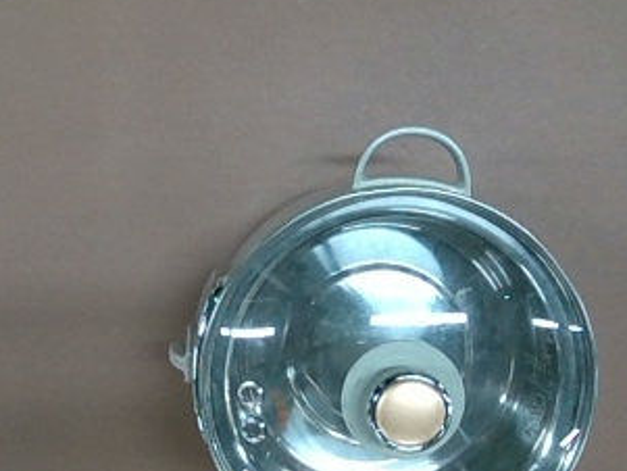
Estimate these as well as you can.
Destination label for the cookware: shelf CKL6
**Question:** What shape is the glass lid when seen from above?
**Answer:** The glass lid is round.

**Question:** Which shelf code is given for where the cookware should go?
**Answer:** Shelf CKL6

**Question:** What's the range from the camera to the lidded steel pot near 398,390? (in cm) Round it. Number only.
**Answer:** 43

**Question:** When you look at this photo, can you tell me which of the two, the spot at pixel 350,69 or the spot at pixel 211,301, is positioned farther away from the camera that took it?
**Answer:** spot at pixel 350,69

**Question:** depth from camera for the spot at pixel 613,465
(in cm) Round it. Number only.
**Answer:** 62

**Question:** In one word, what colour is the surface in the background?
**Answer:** Brown

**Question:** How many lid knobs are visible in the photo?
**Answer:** There is one lid knob.

